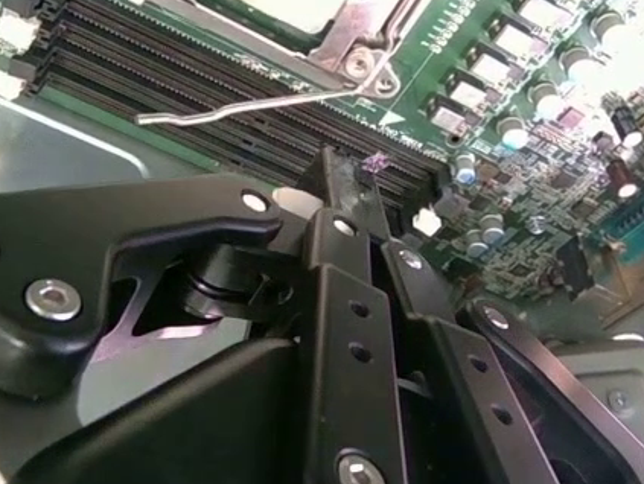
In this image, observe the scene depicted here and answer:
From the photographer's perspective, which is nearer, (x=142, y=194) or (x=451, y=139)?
(x=142, y=194)

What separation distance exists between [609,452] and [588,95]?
0.13 metres

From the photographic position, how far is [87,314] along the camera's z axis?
7.1cm

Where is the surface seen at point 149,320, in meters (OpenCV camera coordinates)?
(-0.030, 0.013, 0.103)

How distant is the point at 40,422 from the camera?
6.8 cm

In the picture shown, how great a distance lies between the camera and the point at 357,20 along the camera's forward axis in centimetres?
16.9

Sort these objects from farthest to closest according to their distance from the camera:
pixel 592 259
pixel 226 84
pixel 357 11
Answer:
pixel 592 259 > pixel 226 84 > pixel 357 11

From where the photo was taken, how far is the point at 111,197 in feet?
0.30

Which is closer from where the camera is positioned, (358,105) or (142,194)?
(142,194)

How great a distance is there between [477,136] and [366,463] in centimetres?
15.8

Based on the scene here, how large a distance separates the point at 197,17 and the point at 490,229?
12.7 cm

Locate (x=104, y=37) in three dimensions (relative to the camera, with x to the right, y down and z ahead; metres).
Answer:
(-0.068, -0.064, 0.182)

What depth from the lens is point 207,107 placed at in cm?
19.9

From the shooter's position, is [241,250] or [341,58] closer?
[241,250]

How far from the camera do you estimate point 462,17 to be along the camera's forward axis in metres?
0.17

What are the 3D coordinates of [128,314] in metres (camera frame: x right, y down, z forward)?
(-0.031, 0.012, 0.095)

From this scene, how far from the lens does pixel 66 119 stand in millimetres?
202

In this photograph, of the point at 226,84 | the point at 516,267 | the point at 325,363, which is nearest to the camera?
the point at 325,363

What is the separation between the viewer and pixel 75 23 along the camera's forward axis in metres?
0.18

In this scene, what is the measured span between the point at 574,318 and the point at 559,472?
0.15 meters

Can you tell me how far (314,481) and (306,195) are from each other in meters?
0.08

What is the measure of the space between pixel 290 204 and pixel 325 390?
0.06 m

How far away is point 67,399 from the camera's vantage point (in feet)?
0.24
